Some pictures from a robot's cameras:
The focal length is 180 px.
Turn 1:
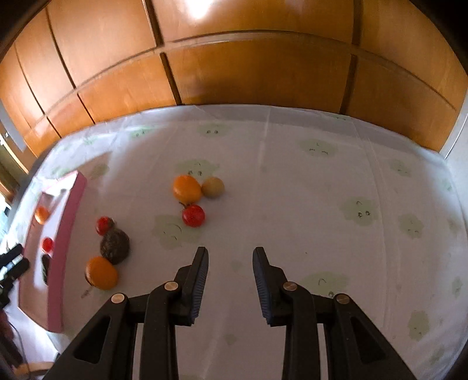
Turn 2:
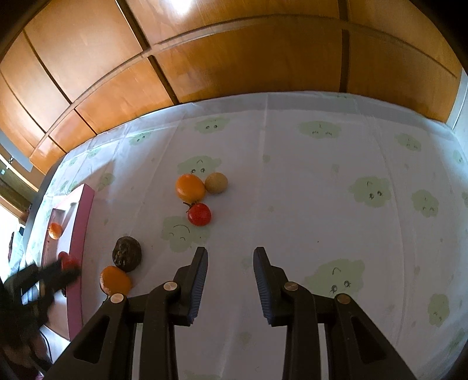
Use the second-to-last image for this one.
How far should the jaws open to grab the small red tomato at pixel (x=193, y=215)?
26 millimeters
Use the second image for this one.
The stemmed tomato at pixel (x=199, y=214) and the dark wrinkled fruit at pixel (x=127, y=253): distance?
101 millimeters
